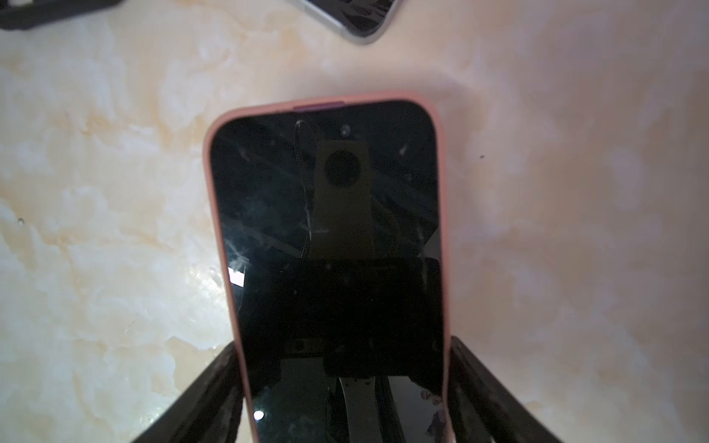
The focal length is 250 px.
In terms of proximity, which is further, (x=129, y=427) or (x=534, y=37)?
(x=129, y=427)

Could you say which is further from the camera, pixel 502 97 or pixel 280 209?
pixel 502 97

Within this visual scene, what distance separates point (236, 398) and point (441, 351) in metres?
0.070

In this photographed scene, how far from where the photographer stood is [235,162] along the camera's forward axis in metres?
0.076

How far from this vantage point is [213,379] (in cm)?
7.3

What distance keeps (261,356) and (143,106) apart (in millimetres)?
122

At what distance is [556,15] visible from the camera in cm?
10.4

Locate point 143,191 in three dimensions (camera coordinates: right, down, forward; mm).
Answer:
(-99, -9, 122)

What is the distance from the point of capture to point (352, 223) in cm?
7.8

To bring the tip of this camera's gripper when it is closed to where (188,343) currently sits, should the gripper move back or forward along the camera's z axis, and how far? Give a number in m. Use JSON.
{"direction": "forward", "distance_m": 0.030}

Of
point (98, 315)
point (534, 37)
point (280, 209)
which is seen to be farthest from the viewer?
point (98, 315)

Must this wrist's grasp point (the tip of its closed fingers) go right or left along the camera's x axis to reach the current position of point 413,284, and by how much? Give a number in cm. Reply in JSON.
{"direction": "right", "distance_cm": 2.3}

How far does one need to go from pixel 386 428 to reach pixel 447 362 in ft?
0.100

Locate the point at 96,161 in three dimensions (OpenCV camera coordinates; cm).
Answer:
(-12.3, -2.3, 12.4)

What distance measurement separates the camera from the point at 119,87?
12.1 centimetres

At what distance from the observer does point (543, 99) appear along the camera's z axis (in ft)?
0.349

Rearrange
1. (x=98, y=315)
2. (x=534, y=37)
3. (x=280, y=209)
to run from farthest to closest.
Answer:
(x=98, y=315) > (x=534, y=37) > (x=280, y=209)

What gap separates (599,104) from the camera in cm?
10.5

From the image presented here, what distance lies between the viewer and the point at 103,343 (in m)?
0.128

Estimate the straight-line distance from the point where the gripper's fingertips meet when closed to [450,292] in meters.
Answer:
0.056

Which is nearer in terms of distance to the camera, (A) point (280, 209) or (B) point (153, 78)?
(A) point (280, 209)

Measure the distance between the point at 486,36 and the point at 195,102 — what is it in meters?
0.134

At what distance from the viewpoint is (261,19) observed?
0.374 feet

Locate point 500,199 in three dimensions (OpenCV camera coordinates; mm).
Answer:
(69, -5, 110)

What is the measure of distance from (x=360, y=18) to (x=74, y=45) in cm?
14.1

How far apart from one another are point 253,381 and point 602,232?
0.497ft

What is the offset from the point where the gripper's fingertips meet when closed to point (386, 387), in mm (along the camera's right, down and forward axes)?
(15, 6, -10)
